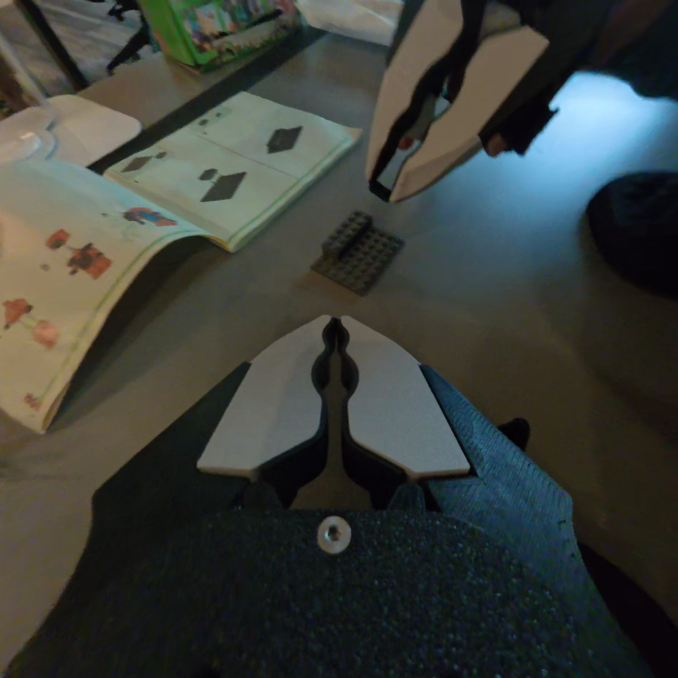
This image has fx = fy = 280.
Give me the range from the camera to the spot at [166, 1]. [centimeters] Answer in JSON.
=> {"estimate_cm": 32.7}
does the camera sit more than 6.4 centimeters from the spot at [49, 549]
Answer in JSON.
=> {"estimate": true}
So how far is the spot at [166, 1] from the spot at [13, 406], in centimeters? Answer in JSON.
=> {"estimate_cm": 45.6}
